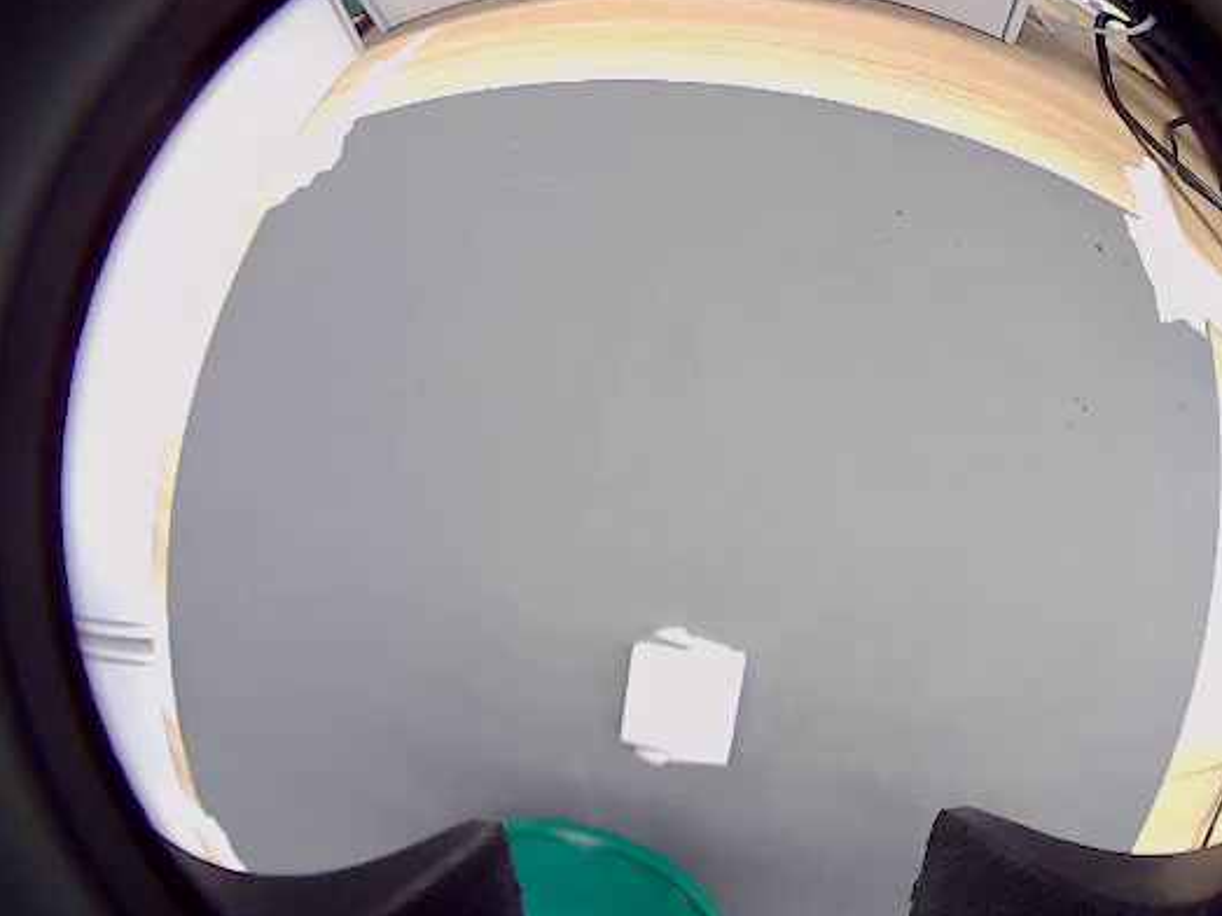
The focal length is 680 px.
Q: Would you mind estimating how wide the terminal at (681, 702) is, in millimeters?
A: About 25 millimeters across.
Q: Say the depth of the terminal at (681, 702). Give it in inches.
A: 5.8 inches, roughly.
